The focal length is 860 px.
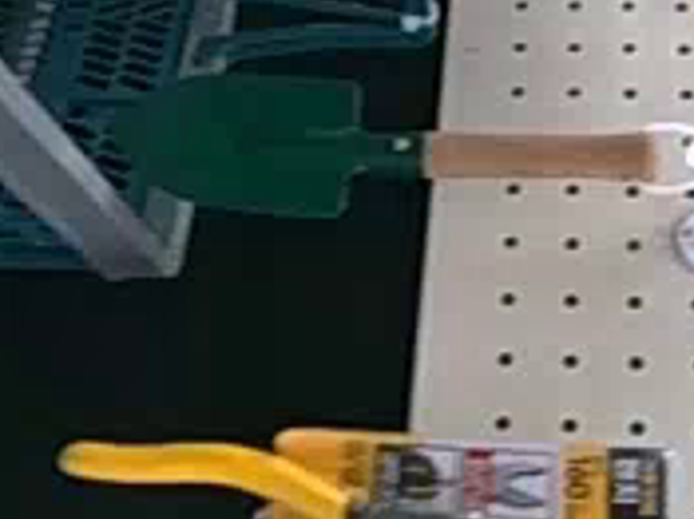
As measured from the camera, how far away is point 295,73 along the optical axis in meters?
0.517

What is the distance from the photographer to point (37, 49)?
49.3 centimetres

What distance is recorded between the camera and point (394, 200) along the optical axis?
481 millimetres

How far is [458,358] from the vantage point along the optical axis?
39.3 cm

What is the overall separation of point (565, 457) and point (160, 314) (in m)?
0.268

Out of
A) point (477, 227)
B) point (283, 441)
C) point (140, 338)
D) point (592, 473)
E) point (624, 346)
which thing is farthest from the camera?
point (140, 338)

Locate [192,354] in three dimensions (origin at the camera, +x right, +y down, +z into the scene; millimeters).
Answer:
(-78, 50, 473)

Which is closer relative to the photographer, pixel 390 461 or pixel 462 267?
pixel 390 461

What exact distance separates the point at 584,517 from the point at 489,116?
0.766 ft

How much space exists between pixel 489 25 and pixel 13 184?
0.259m

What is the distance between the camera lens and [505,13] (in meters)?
0.472

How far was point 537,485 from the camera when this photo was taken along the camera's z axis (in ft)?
0.927

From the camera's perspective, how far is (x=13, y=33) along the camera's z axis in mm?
504

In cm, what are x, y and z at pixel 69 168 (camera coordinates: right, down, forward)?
(-9.9, -3.3, 33.4)

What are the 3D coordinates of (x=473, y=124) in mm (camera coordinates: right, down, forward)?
(67, -70, 445)

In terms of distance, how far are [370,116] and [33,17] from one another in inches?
7.50

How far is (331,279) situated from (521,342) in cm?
12.3

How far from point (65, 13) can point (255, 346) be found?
207 millimetres

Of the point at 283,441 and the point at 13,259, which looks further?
the point at 13,259

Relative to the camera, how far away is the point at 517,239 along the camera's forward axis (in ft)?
1.354

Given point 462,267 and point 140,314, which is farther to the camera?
point 140,314

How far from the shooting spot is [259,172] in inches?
14.09

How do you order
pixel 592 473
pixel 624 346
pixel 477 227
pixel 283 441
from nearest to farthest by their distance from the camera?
pixel 592 473
pixel 283 441
pixel 624 346
pixel 477 227
